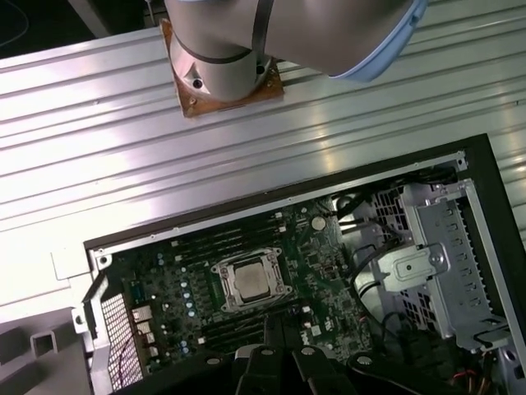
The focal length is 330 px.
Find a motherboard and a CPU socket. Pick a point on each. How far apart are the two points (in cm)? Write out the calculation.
Motherboard: at (201, 288), depth: about 45.2 cm
CPU socket: at (251, 276), depth: about 45.7 cm
Difference across the image: about 7.0 cm
Depth difference = 45.7 - 45.2 = 0.5 cm
Straight-line distance = sqrt(difference across the image^2 + depth difference^2) = sqrt(7.0^2 + 0.5^2) = 7.0 cm
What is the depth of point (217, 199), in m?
0.495
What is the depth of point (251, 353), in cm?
10.7
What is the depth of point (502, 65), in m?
0.544
